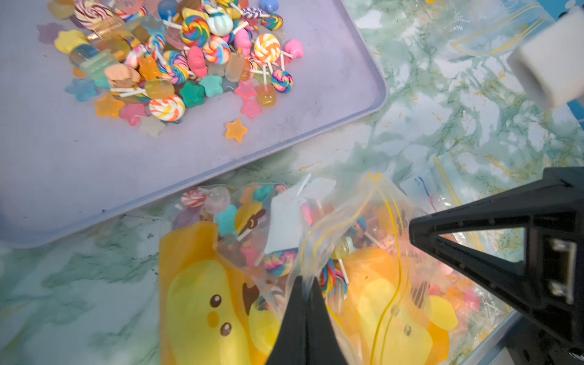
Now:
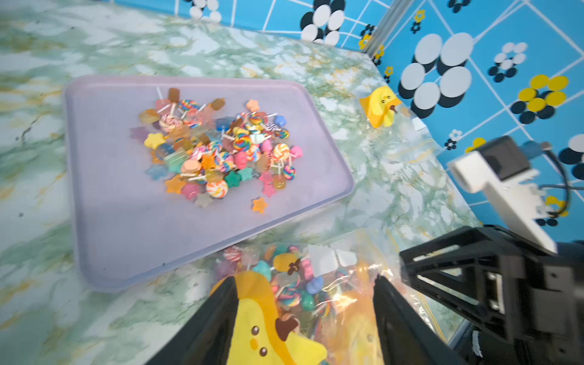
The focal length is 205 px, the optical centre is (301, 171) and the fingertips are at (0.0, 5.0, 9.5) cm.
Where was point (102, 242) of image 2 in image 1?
[17, 185]
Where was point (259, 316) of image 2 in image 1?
[221, 282]
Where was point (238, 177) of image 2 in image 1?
[199, 90]
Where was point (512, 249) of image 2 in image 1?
out of view
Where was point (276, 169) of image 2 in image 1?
[260, 77]
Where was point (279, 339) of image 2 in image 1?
[245, 313]
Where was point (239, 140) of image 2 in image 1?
[189, 28]
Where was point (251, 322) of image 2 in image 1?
[207, 291]
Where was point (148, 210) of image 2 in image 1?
[73, 141]
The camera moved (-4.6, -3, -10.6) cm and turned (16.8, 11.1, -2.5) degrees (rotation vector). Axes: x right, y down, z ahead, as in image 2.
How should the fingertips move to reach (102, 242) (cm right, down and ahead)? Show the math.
Match in image 1: (17, 185)
Lens distortion: small
Corrected for the turn = (17, 185) rotated by (-16.8, -11.1, 2.5) degrees = (-179, 248)
Disparity in x = -179 - 102 = -281 px
Pixels from centre = -179 - 301 = -480 px
Depth = (focal length * move right - pixels from centre * move ahead) / disparity = (205 * (-4.6) - (-480) * (-10.6)) / (-281) = (-943 - 5088) / (-281) = -6031 / (-281) = 21.5 cm
Right of the camera: about -21.0 cm
Down from the camera: about 7.0 cm
Offset = (right, down, depth) - fingertips = (-21.0, 7.0, 21.5) - (0.0, 5.0, 9.5) = (-21.0, 2.0, 12.0) cm
Would closing now pinch that exact spot? no
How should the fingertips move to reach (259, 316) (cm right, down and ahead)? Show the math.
Match in image 1: (221, 282)
Lens distortion: small
Corrected for the turn = (221, 282) rotated by (-16.8, -11.1, 2.5) degrees = (132, 394)
Disparity in x = 132 - 259 = -127 px
Pixels from centre = 132 - 301 = -169 px
Depth = (focal length * move right - pixels from centre * move ahead) / disparity = (205 * (-4.6) - (-169) * (-10.6)) / (-127) = (-943 - 1791.4) / (-127) = -2734.4 / (-127) = 21.5 cm
Right of the camera: about -4.4 cm
Down from the camera: about 14.3 cm
Offset = (right, down, depth) - fingertips = (-4.4, 14.3, 21.5) - (0.0, 5.0, 9.5) = (-4.4, 9.3, 12.0) cm
Would closing now pinch that exact spot? no
